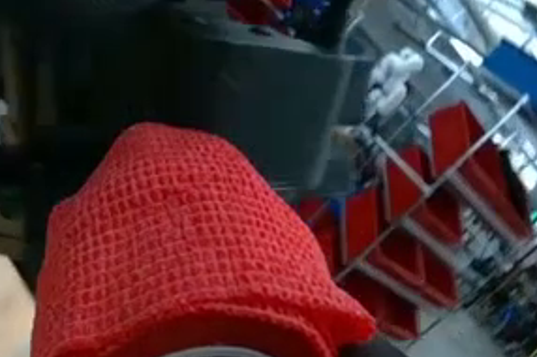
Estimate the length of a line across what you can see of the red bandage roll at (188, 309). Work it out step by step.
True span ≈ 5.0 cm
Edge pixels: (40, 276), (342, 345)
Span in pixels = √((342 - 40)² + (345 - 276)²) = 310 px
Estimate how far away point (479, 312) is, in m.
4.35
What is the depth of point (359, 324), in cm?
9.0
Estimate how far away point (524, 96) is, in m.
2.94
